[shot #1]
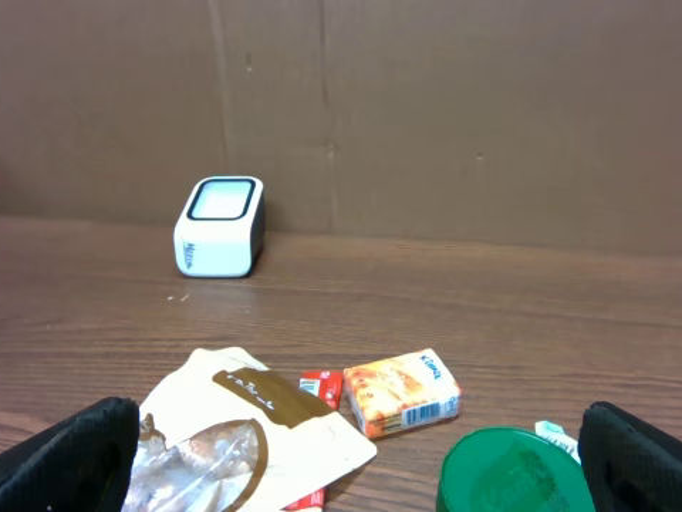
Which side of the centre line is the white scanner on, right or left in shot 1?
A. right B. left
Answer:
B.
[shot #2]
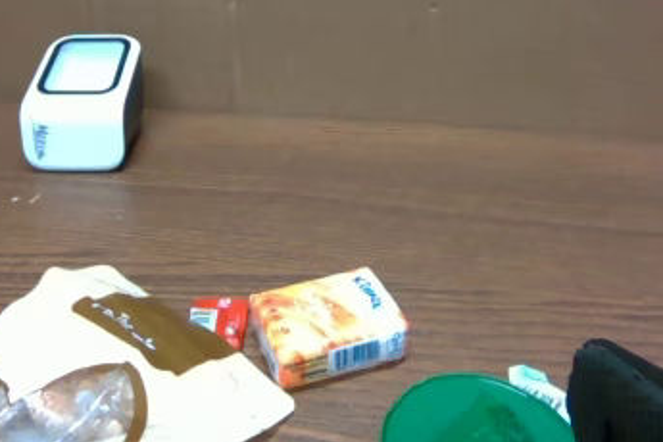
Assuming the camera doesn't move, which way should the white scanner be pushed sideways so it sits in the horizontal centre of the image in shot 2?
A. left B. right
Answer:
B.
